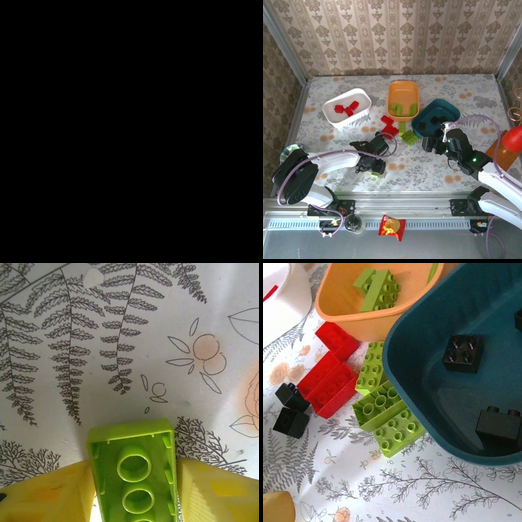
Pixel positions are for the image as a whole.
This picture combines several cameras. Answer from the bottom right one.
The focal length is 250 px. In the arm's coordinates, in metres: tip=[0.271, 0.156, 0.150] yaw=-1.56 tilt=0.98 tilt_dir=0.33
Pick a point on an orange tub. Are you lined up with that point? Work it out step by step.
Orange tub: at (346, 310)
Spot straight below the gripper: (478, 517)
Error right in the image ≈ -0.131 m
Error up in the image ≈ 0.261 m
Image right, in the arm's axes = (cos(yaw), sin(yaw)) = (cos(-1.56), sin(-1.56)) = (0.011, -1.000)
Image up, in the arm's axes = (-sin(yaw), cos(yaw)) = (1.000, 0.011)
Move = error right × image right + error up × image up = -0.131 × (0.011, -1.000) + 0.261 × (1.000, 0.011) = (0.260, 0.134) m
Goal = tip + move = (0.271, 0.156) + (0.260, 0.134) = (0.531, 0.290) m
Length of the move = √(0.260² + 0.134²) = 0.292 m
Lined up (within 0.02 m)? 0.292 ≥ 0.02, so no
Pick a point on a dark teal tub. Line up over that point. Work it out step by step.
Dark teal tub: at (409, 374)
Spot straight below the gripper: (478, 517)
Error right in the image ≈ -0.042 m
Error up in the image ≈ 0.130 m
Image right, in the arm's axes = (cos(yaw), sin(yaw)) = (cos(-1.56), sin(-1.56)) = (0.011, -1.000)
Image up, in the arm's axes = (-sin(yaw), cos(yaw)) = (1.000, 0.011)
Move = error right × image right + error up × image up = -0.042 × (0.011, -1.000) + 0.130 × (1.000, 0.011) = (0.130, 0.043) m
Goal = tip + move = (0.271, 0.156) + (0.130, 0.043) = (0.401, 0.199) m
Length of the move = √(0.130² + 0.043²) = 0.137 m
Already lined up (within 0.02 m)? 0.137 ≥ 0.02, so no
